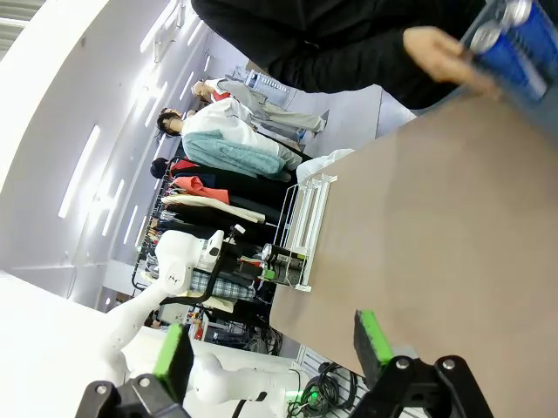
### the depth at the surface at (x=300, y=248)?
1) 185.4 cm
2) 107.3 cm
2)

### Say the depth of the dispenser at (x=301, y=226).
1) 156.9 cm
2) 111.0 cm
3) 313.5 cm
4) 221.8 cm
2)

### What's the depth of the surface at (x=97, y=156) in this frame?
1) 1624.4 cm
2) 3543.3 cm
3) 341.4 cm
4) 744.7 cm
3)

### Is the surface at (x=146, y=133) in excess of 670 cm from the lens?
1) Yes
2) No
2)

